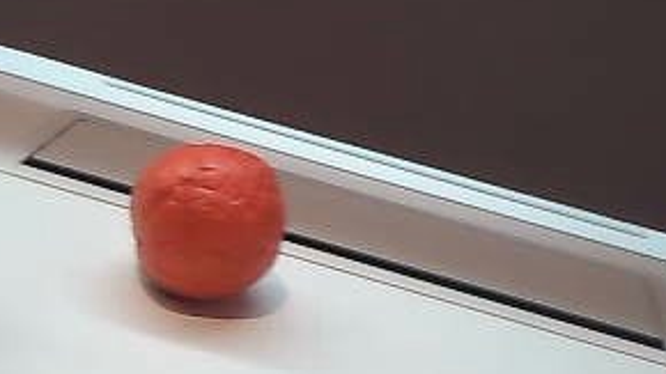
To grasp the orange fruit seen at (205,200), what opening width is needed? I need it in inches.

Around 2.6 in, I'd say.

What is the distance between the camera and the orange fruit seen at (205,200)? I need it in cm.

It's 45.2 cm away.

